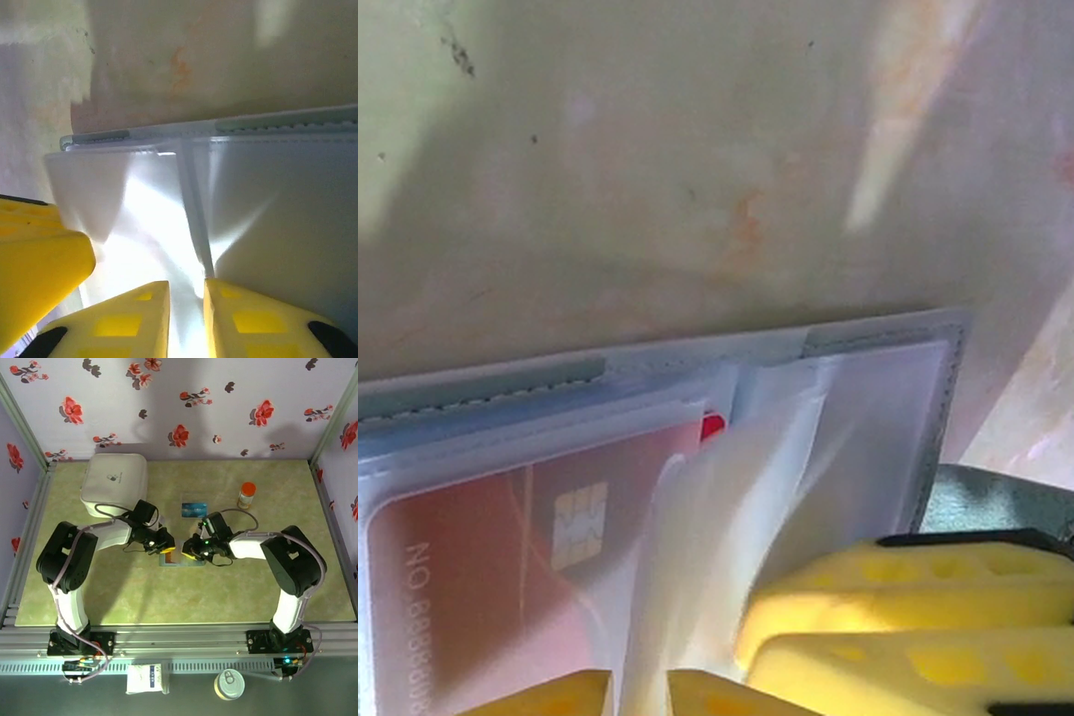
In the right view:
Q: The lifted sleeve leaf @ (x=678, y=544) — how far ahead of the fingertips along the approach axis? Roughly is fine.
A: 2 centimeters in the pointing direction.
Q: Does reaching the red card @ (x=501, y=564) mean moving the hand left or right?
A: Left for the red card @ (x=501, y=564).
